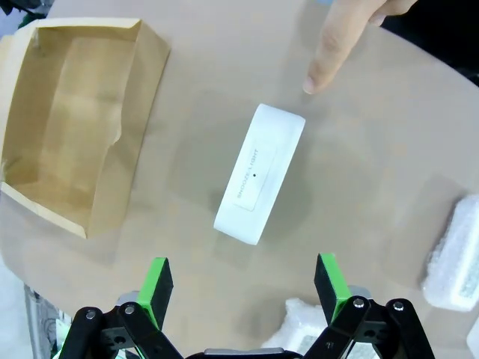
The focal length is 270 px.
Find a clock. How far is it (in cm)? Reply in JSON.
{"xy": [260, 174], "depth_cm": 24.9}
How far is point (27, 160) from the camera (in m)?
0.324
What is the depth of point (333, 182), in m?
0.313
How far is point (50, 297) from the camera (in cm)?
39.1
